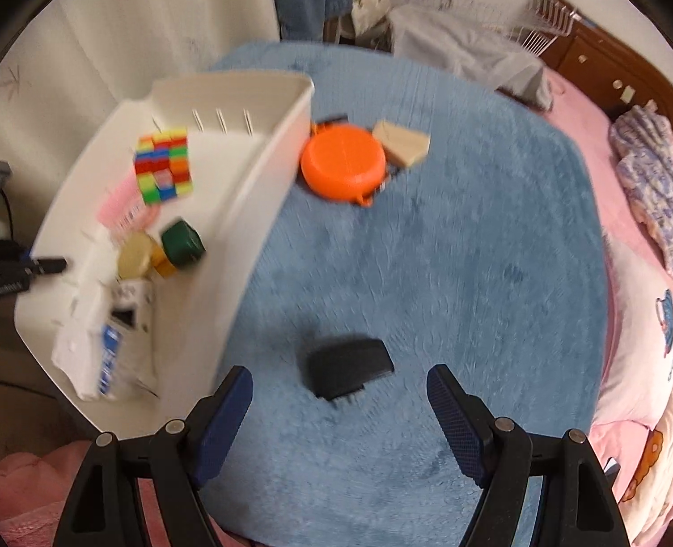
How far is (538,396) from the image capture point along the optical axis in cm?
19.3

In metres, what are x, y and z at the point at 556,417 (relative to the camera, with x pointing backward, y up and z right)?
(-0.184, -0.141, 0.223)

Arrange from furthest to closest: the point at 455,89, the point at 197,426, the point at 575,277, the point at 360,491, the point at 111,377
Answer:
the point at 455,89 > the point at 575,277 > the point at 360,491 > the point at 111,377 > the point at 197,426

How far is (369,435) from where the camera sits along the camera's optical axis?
0.188 m

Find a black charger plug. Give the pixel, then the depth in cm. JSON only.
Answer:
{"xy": [348, 366], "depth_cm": 18.5}

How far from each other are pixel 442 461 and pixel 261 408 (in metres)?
0.158

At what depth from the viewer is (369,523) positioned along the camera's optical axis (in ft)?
0.529

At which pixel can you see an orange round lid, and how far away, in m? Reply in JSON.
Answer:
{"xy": [344, 163], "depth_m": 0.220}

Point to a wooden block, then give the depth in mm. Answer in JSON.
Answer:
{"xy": [404, 145], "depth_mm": 247}

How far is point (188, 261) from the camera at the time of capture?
210 mm

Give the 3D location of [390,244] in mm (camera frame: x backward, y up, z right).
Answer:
(-238, 25, 47)

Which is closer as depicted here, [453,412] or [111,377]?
[453,412]

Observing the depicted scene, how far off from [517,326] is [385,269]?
0.139m

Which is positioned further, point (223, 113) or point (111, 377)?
point (223, 113)

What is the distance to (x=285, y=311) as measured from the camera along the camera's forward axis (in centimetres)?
21.9

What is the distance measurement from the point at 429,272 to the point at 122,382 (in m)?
0.277

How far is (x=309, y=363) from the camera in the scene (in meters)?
0.200

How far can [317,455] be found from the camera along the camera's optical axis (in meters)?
0.183

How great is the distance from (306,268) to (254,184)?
0.087 m

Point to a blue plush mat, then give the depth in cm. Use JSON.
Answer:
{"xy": [449, 257], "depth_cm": 23.5}

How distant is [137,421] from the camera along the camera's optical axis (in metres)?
0.179
